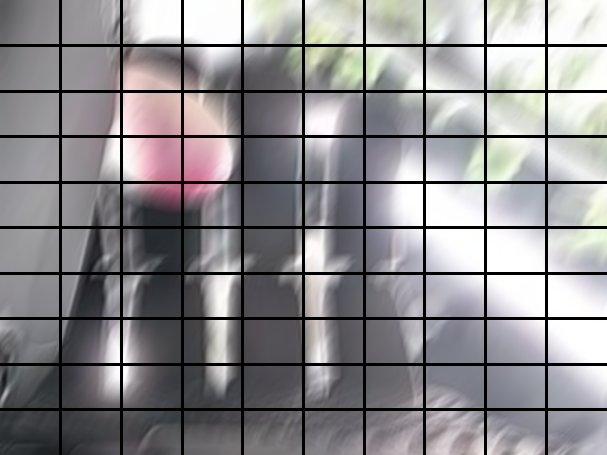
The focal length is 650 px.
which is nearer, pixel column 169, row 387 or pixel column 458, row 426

pixel column 458, row 426

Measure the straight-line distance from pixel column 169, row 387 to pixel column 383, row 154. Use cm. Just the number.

7.3

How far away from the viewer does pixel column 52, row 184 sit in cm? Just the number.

6.7

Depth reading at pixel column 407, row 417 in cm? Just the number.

10.4

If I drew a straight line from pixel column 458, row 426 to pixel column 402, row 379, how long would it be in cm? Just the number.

5.3

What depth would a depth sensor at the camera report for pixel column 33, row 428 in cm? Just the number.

7.4

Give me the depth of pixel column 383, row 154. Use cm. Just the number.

15.7

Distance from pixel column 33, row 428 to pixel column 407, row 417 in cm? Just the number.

5.6

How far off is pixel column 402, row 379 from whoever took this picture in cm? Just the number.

14.7

